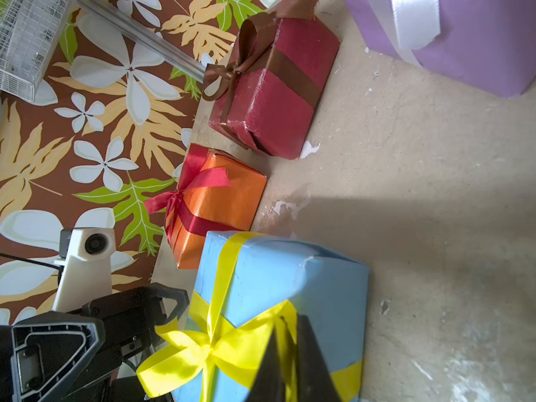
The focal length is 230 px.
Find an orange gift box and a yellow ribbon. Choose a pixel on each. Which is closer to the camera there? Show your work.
Orange gift box: pixel (213, 201), depth ≈ 26.9 cm
Yellow ribbon: pixel (228, 348), depth ≈ 12.3 cm
Depths: 12.3 < 26.9
Closer to the camera: yellow ribbon
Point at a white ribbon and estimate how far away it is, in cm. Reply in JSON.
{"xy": [409, 18], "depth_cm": 11.3}
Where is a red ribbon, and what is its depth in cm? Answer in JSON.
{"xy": [195, 178], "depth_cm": 27.9}
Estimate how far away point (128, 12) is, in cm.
61.9
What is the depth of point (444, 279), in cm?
13.7
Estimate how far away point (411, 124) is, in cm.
17.6
